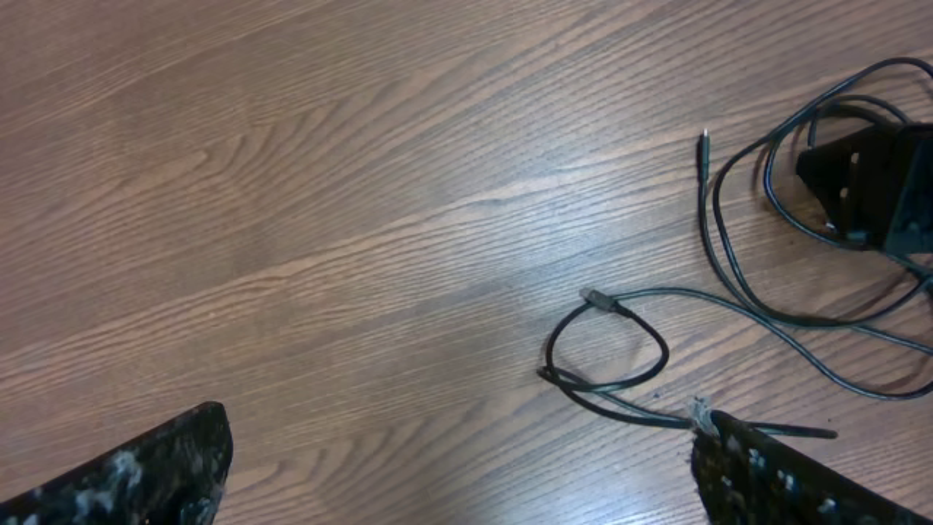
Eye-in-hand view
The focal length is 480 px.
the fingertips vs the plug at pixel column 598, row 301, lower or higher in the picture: Lower.
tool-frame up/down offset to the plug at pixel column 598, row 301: Down: 0.124 m.
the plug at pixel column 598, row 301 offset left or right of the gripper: Right: 0.105 m.
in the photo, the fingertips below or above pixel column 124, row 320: Below.
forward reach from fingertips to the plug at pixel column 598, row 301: 0.261 m.
